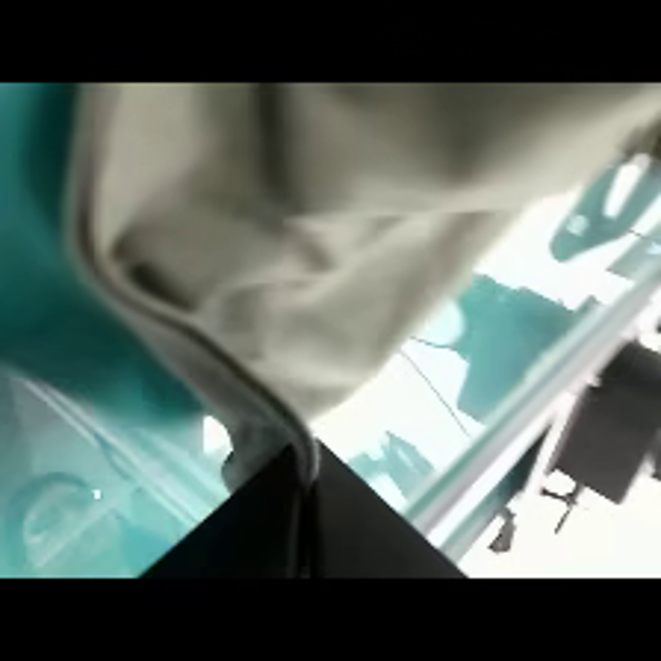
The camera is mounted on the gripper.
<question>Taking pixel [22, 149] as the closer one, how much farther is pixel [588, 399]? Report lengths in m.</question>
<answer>0.475 meters behind.</answer>
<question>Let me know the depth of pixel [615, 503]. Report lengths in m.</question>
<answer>The camera is 0.621 meters from pixel [615, 503].</answer>
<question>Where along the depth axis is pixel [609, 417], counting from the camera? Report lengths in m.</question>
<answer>0.595 meters or so.</answer>
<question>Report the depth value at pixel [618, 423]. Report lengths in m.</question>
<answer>It's roughly 0.591 meters from the lens.</answer>
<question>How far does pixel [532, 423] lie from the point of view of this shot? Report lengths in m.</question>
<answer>Close to 0.528 meters.</answer>
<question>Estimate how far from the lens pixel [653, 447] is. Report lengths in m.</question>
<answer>Maybe 0.580 meters.</answer>
